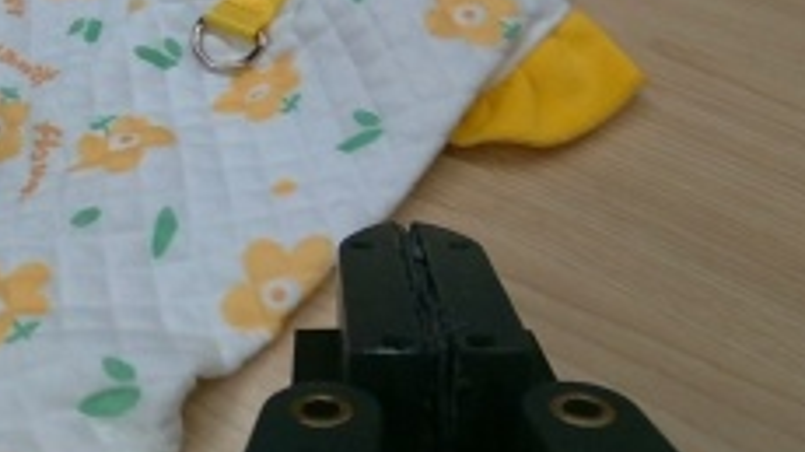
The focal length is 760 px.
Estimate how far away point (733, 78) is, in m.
0.226
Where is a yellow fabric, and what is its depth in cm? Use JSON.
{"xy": [579, 78], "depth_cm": 22.0}
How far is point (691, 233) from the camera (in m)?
0.193
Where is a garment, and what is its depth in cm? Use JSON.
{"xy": [12, 226], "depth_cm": 19.9}
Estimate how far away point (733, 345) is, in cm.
17.3
